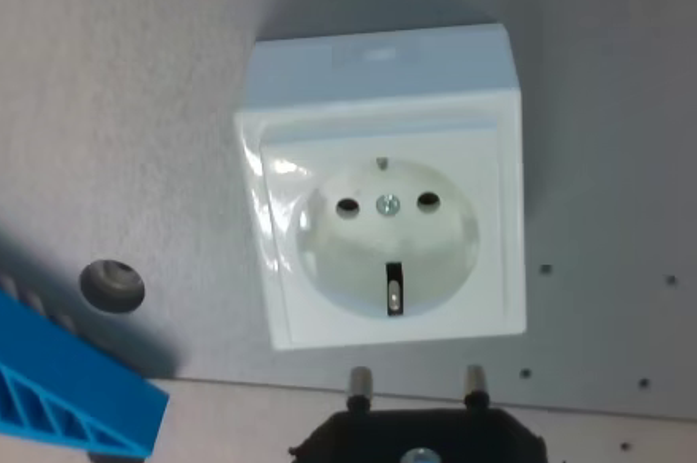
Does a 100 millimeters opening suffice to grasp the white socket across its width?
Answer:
yes
